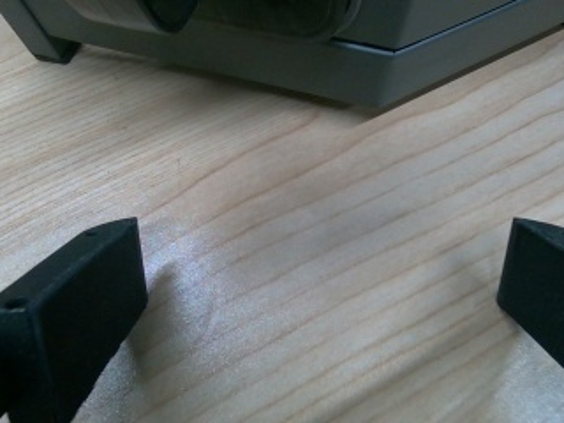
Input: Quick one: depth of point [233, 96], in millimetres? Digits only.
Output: 113
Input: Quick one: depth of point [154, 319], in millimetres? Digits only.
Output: 85
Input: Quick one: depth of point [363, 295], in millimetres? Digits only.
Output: 89
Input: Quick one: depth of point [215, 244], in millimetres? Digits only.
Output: 93
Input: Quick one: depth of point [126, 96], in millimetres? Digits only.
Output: 112
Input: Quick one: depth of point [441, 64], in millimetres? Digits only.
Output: 99
